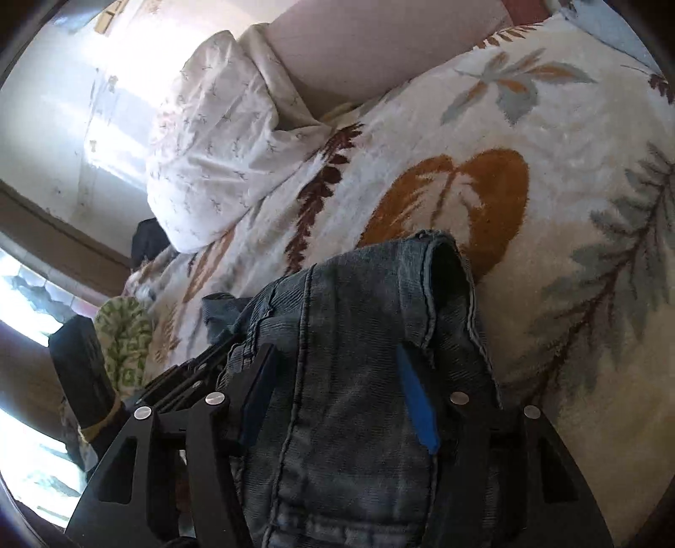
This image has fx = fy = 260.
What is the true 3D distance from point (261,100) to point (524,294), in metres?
0.355m
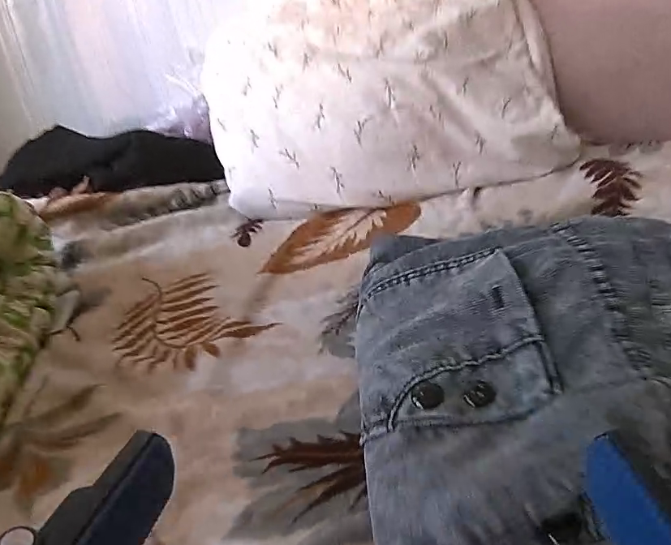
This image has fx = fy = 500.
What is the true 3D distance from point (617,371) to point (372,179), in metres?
0.339m
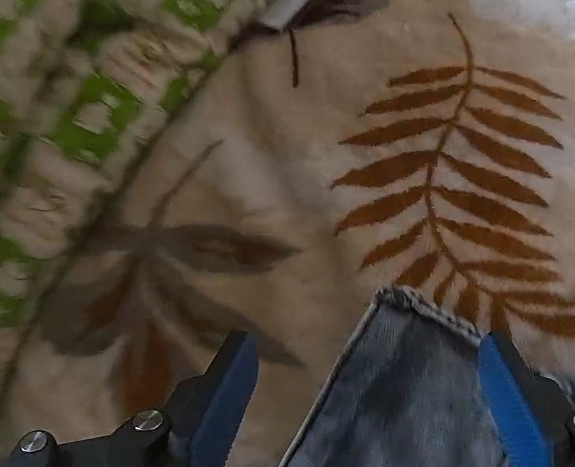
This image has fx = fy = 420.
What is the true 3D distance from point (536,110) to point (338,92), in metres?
0.096m
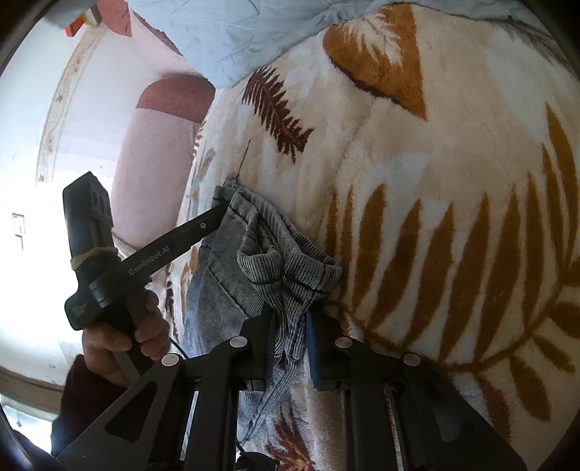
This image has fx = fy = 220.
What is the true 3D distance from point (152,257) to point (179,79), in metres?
0.491m
